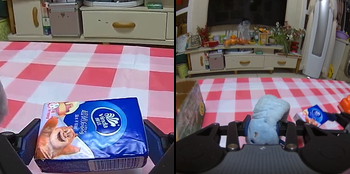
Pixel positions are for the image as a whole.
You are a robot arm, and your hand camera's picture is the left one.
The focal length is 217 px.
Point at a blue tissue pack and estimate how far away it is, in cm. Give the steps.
Location: (95, 134)
Edge pixels: (38, 138), (145, 132)
Apparent size = sqrt((145 - 38)**2 + (138 - 132)**2) = 107 px
True size ~ 6.0 cm
Depth = focal length * true size / apparent size = 217 * 6.0 / 107 = 12.2 cm
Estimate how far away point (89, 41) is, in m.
1.383
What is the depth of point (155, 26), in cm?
123.8
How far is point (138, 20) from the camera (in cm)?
124.4
